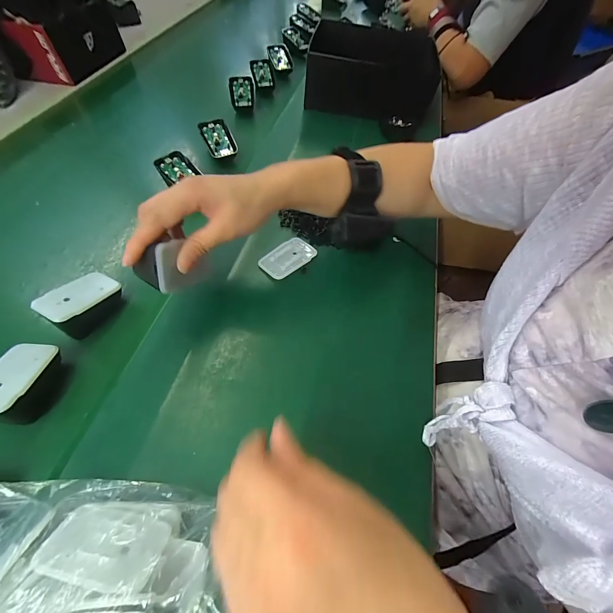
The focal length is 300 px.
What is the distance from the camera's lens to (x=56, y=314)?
27.2cm

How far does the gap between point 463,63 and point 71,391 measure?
926 mm

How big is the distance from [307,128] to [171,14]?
726 millimetres

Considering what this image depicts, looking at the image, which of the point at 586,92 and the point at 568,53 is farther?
the point at 568,53

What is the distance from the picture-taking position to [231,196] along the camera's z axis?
0.818 feet

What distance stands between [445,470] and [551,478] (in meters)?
0.152

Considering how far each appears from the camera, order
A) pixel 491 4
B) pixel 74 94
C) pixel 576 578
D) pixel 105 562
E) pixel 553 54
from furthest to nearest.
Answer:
pixel 553 54
pixel 491 4
pixel 74 94
pixel 105 562
pixel 576 578

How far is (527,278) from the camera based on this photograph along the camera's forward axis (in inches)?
8.93

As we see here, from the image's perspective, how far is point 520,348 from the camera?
21.7cm

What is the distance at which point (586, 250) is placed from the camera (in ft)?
0.611

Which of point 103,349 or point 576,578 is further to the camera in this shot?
point 103,349

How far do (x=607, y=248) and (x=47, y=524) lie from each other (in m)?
0.398

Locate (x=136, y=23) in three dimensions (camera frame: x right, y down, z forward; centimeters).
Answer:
(-40.4, -67.0, 70.1)

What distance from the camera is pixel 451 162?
0.953ft

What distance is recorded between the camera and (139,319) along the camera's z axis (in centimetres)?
32.7

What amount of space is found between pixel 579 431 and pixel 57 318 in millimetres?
399

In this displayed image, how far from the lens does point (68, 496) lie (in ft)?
0.689

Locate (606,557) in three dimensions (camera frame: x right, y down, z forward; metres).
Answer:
(0.148, 0.124, 0.146)

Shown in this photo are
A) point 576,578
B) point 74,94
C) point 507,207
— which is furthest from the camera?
point 74,94

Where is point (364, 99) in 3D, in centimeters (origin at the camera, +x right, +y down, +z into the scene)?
(10.4, -36.8, 52.5)

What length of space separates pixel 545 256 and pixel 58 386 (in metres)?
0.431

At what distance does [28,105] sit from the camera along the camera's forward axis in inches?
20.21

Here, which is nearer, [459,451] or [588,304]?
[588,304]
